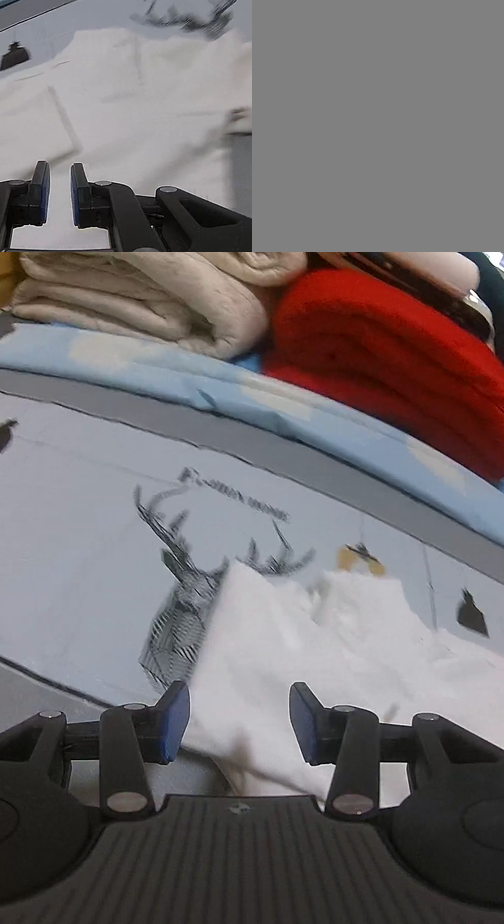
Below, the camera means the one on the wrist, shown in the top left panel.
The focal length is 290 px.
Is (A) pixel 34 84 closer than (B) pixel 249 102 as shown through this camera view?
No

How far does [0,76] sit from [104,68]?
17.1 cm

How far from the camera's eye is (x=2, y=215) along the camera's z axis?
0.07 m

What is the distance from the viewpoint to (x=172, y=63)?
1.190ft

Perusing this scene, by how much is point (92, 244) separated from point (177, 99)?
0.18 meters

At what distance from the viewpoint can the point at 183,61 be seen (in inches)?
14.20

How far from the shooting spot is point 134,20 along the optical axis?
42.4cm

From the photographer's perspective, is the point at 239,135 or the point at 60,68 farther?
the point at 60,68

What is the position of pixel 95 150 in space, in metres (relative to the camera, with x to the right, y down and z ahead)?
(-0.032, 0.026, 0.315)

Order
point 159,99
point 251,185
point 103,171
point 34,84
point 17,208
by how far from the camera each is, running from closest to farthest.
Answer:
point 17,208 → point 251,185 → point 103,171 → point 159,99 → point 34,84

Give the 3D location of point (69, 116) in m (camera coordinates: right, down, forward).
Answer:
(-0.068, -0.012, 0.351)

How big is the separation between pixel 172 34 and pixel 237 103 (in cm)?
14.2

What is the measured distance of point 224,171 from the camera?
27.4cm

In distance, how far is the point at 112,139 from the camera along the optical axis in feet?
1.05

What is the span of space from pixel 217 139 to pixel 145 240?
0.801ft

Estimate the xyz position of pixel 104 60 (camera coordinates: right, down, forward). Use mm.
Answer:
(-28, -88, 390)

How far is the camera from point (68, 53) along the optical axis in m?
0.42

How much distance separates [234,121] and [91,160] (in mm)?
157

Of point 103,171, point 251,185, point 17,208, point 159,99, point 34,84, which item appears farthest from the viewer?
point 34,84

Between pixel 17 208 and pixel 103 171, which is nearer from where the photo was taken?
pixel 17 208

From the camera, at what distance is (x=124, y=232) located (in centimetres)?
7.1

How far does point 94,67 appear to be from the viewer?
1.275 feet

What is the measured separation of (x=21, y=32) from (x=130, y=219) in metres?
0.48
